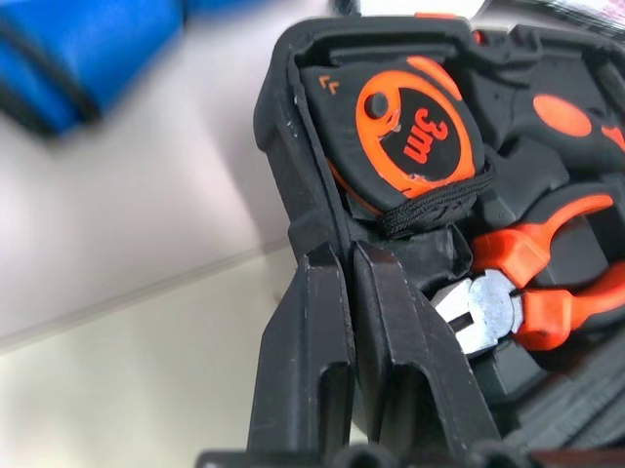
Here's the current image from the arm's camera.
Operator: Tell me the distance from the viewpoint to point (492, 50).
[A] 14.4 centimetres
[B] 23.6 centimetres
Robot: A
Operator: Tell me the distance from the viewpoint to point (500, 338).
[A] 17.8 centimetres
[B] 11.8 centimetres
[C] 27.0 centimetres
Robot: B
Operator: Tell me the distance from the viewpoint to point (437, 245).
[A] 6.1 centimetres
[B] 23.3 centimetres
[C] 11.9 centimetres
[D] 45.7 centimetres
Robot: C
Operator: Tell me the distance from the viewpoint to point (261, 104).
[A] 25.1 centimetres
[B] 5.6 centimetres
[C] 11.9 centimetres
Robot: C
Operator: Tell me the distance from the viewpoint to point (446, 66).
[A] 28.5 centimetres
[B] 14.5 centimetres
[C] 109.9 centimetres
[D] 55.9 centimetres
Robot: B
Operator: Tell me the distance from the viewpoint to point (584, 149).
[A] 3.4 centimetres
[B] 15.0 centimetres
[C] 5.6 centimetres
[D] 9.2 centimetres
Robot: B
